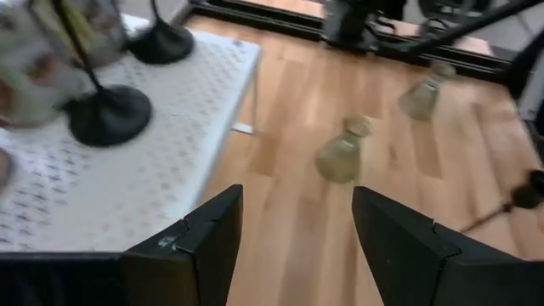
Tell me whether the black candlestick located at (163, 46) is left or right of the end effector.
left
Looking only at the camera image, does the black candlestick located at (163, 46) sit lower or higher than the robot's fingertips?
higher
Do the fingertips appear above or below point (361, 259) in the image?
above
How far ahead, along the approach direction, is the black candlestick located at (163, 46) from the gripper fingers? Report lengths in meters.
0.214
